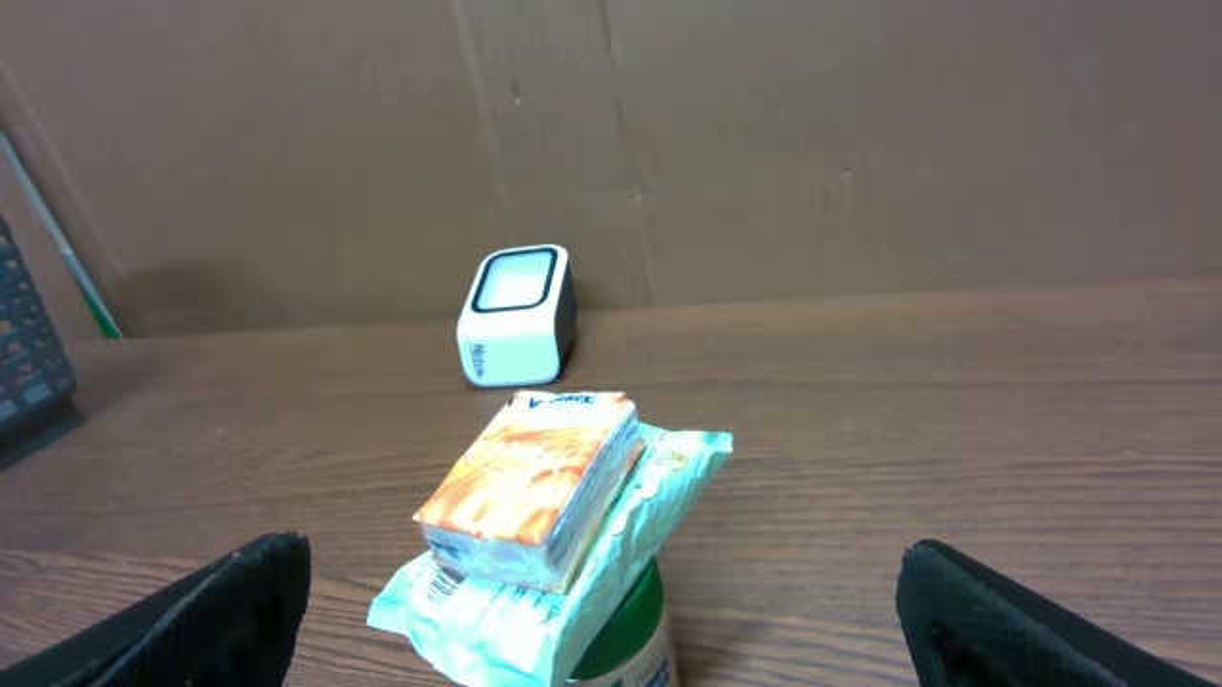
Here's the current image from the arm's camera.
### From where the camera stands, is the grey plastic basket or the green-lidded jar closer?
green-lidded jar

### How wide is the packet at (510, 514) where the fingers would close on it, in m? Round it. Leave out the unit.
0.05

